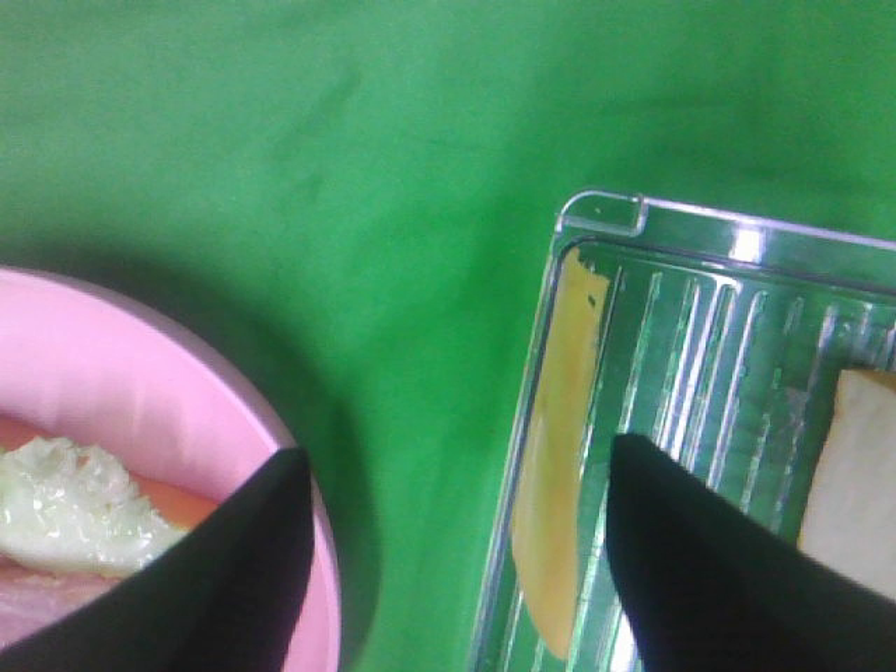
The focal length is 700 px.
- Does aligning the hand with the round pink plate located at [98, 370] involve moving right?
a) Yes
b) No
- b)
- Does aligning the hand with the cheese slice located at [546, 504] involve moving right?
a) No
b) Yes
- b)
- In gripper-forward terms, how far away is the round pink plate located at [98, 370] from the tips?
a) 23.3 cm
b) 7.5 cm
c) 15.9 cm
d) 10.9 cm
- d)
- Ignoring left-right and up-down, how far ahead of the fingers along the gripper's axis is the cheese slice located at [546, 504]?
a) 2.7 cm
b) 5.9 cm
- a)
